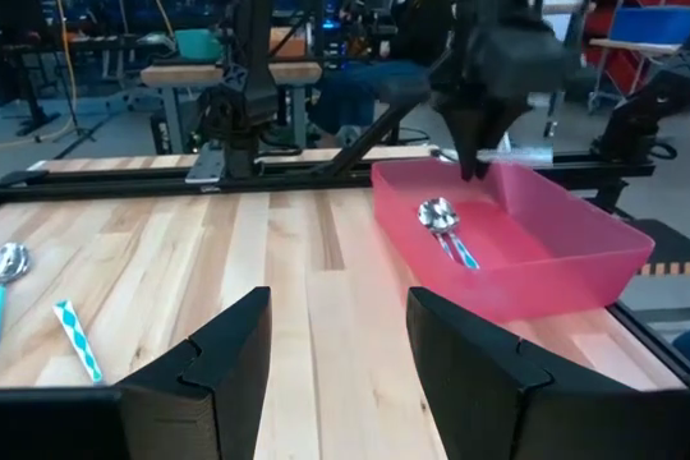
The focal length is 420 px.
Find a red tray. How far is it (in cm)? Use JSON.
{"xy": [576, 279], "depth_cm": 35.4}
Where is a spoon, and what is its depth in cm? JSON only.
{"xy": [12, 260], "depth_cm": 44.9}
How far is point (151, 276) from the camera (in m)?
0.444
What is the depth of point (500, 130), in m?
0.373
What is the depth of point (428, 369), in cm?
9.2
